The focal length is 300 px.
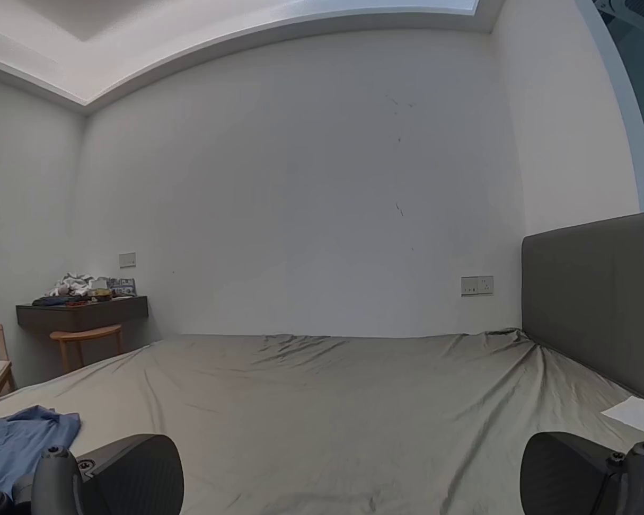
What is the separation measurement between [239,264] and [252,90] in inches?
41.95

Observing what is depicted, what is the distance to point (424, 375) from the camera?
2.909ft

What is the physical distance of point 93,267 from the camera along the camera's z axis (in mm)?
1876

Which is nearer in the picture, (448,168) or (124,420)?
(124,420)

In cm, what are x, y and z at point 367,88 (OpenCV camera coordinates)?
(23.0, -96.4, 153.2)

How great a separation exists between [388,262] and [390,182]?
1.352ft

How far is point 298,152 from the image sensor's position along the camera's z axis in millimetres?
1591

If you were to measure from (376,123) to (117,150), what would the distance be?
1855mm

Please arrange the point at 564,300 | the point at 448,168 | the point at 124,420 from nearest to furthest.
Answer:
the point at 124,420, the point at 564,300, the point at 448,168

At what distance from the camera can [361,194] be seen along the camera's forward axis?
1.517 meters

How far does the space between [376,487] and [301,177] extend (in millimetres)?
1447

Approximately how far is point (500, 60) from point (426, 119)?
683 mm

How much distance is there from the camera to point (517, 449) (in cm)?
41.6

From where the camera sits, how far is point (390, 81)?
150.8 cm

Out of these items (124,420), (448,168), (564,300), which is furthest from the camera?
(448,168)

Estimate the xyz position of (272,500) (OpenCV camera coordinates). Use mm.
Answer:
(-92, 384, 373)

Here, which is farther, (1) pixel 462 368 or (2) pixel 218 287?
(2) pixel 218 287

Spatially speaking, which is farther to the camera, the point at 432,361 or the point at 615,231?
the point at 432,361

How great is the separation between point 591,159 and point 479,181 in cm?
65.3

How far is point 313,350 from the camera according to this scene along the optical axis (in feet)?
4.196

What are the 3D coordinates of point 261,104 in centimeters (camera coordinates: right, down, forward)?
(-37.6, -91.3, 164.9)

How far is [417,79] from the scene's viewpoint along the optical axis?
147.9 cm

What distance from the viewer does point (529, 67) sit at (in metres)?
1.065
